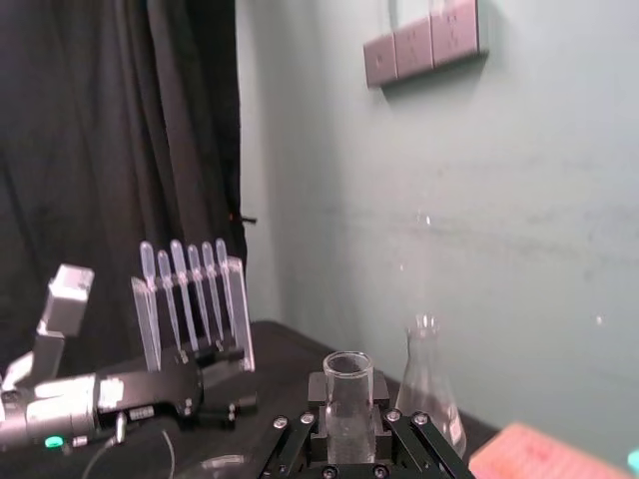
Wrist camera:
Measured in 3D, the distance from pixel (537, 254) to pixel (117, 463) is 697 millimeters.
Measured in 3D, the distance from pixel (200, 278) to pixel (455, 331) is 543 millimeters.
Measured in 3D, the distance from pixel (303, 190) to pixel (267, 391) is 719 millimeters.
The camera is separated from pixel (117, 463) by 481 millimeters.
The z-distance from the camera to pixel (200, 278) is 619 millimeters.
